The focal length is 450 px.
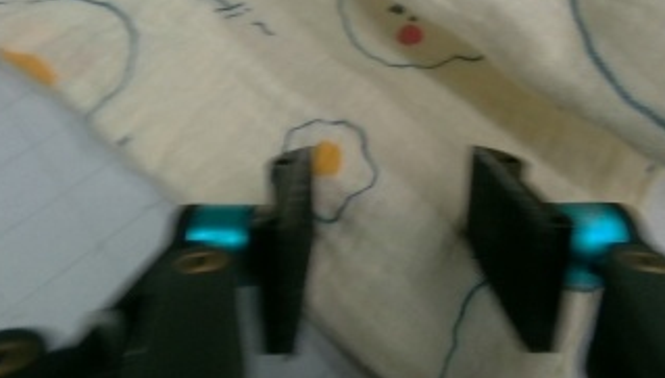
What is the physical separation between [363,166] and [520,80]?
51 millimetres

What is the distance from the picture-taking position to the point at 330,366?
3.80 inches

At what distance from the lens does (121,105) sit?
13.2 centimetres

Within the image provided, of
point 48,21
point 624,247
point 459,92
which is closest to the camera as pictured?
point 624,247

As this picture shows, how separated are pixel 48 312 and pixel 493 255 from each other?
0.097m

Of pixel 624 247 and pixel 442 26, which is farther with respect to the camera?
pixel 442 26

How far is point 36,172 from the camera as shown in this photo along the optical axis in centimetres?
12.3

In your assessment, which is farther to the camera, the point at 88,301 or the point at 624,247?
the point at 88,301

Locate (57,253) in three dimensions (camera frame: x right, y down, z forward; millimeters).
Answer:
(-66, 15, 111)

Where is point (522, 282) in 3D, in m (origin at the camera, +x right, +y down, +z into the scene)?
(0.030, 0.015, 0.071)

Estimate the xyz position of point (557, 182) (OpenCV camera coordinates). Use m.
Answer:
(0.050, -0.001, 0.099)

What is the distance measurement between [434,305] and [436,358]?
0.036ft

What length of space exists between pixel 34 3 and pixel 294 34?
0.093 m

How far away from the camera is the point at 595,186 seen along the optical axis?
9.8cm

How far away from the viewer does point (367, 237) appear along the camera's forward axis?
4.31 inches

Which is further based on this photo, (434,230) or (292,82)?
(292,82)

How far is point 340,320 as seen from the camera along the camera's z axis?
10.1 centimetres

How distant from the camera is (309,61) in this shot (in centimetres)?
13.7

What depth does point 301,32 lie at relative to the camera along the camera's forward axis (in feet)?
0.470

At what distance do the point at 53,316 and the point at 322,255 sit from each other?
0.062m

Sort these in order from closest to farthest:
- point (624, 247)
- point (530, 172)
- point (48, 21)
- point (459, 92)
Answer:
point (624, 247)
point (530, 172)
point (459, 92)
point (48, 21)

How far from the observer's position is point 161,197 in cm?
11.7

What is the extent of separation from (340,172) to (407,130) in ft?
0.074
